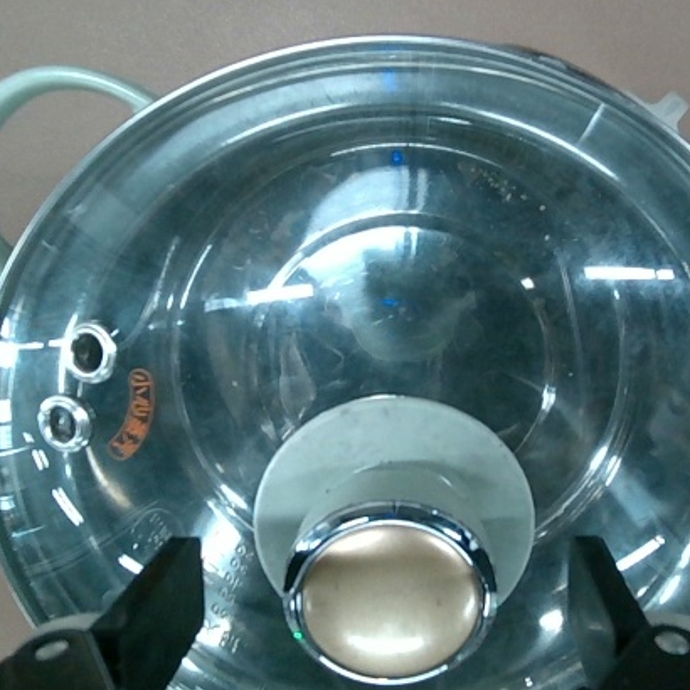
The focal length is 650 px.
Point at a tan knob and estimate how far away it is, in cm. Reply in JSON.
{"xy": [391, 601], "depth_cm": 13.3}
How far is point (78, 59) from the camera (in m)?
0.289
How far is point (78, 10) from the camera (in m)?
0.284
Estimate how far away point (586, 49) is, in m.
0.294
